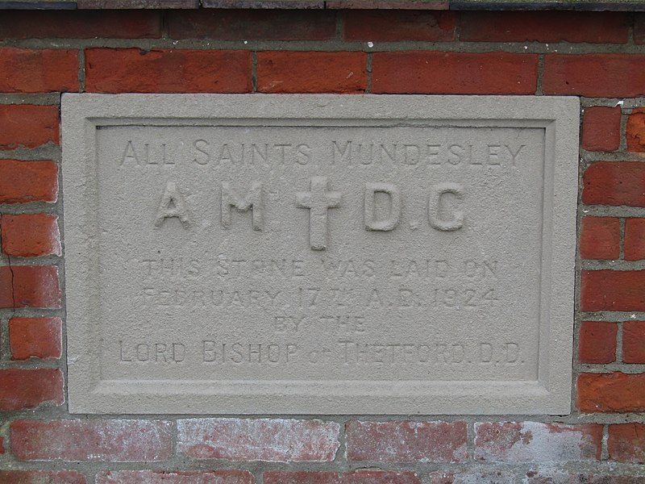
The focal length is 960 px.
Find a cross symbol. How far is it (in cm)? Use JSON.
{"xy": [318, 210], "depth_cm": 129.5}
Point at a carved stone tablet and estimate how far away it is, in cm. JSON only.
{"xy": [321, 256], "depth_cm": 131.0}
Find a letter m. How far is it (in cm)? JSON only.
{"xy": [242, 203], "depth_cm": 129.4}
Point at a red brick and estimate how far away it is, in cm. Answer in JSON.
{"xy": [543, 26], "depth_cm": 126.9}
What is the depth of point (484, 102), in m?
1.28
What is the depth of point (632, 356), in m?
1.32
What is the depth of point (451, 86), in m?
1.28
